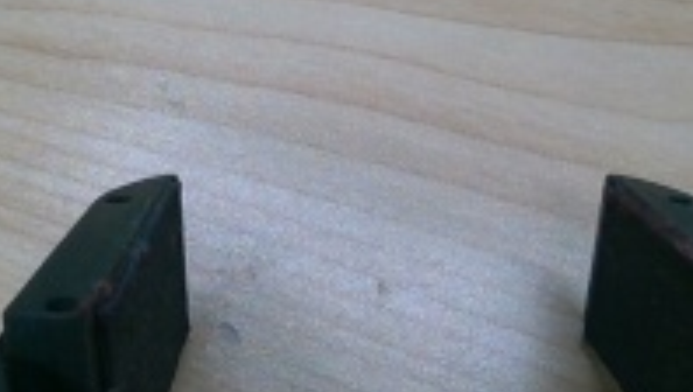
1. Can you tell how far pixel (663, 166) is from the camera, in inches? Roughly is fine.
5in.
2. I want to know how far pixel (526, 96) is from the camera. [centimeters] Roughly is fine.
13cm.
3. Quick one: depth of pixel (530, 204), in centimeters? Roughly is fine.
12cm.
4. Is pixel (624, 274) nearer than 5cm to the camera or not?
No.
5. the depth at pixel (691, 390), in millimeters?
73mm.
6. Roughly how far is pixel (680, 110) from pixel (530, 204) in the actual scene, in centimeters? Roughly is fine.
3cm.
